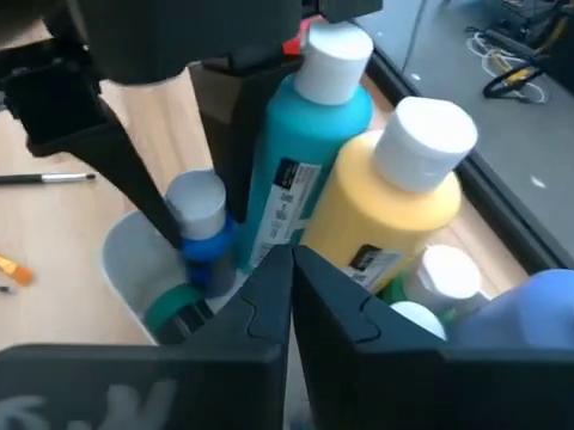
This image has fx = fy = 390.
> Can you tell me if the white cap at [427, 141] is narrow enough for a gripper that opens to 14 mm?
No
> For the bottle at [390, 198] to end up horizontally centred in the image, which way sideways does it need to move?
Left
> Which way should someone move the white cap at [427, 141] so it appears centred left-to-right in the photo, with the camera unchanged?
Left
